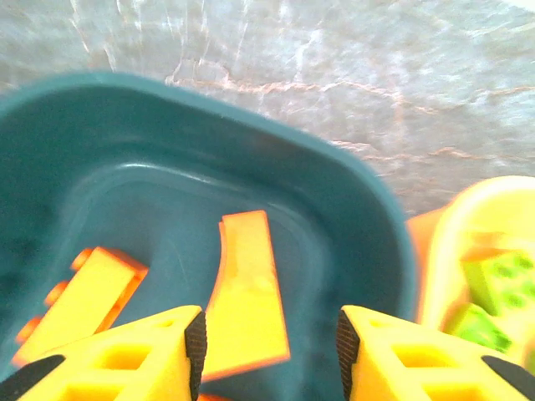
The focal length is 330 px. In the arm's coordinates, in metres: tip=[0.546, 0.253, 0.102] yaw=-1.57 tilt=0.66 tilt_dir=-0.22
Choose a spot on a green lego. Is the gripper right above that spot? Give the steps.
Green lego: pixel (472, 325)
Spot straight below the gripper: (252, 301)
Offset right in the image ≈ 0.125 m
Offset up in the image ≈ -0.018 m
Image right, in the arm's axes = (cos(yaw), sin(yaw)) = (cos(-1.57), sin(-1.57)) = (0.001, -1.000)
Image up, in the arm's axes = (-sin(yaw), cos(yaw)) = (1.000, 0.001)
Move = offset right × image right + offset up × image up = 0.125 × (0.001, -1.000) + (-0.018) × (1.000, 0.001) = (-0.018, -0.125) m
Target = tip + move = (0.546, 0.253) + (-0.018, -0.125) = (0.528, 0.128) m
Distance to move = √((-0.018)² + (-0.125)²) = 0.126 m
Lined up (within 0.02 m)? 0.126 ≥ 0.02, so no
